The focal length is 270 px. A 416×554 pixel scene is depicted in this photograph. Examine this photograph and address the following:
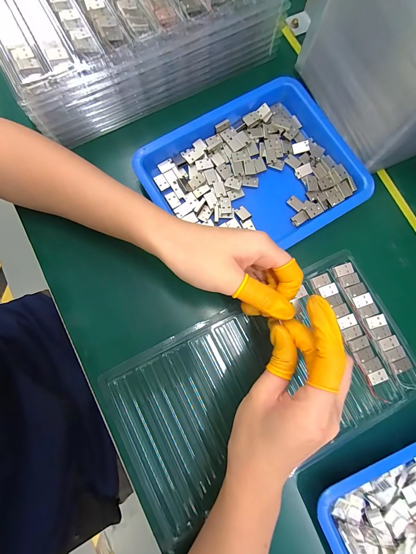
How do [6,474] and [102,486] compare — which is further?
[102,486]

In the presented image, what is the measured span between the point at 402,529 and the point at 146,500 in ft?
0.76

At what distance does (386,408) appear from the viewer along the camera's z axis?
0.27 metres

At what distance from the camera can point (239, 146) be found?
1.002 feet

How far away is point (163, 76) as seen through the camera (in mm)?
289

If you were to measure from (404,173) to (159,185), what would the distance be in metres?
0.29

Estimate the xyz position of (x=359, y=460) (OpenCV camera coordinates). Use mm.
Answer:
(139, 168, 248)

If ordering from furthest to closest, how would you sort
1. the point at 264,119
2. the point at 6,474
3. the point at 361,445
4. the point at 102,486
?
the point at 102,486 → the point at 264,119 → the point at 361,445 → the point at 6,474

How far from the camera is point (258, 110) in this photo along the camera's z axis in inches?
12.17

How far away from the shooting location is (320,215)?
0.946ft

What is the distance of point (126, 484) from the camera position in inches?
16.49

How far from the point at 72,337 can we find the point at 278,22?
405 mm

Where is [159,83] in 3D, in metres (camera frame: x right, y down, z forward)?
(-0.052, -0.211, 0.295)

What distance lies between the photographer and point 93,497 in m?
0.38

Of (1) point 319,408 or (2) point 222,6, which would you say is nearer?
(1) point 319,408

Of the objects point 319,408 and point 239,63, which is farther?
point 239,63

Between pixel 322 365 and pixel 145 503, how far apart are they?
0.726ft

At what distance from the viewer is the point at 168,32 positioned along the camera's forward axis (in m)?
0.27

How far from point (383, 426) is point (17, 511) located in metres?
0.33

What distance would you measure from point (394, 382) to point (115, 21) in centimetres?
44.8

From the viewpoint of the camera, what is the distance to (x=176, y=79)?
0.981 feet

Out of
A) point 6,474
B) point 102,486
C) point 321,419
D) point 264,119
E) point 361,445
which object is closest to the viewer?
point 321,419

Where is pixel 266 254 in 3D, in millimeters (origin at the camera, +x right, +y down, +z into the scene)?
(44, -16, 201)
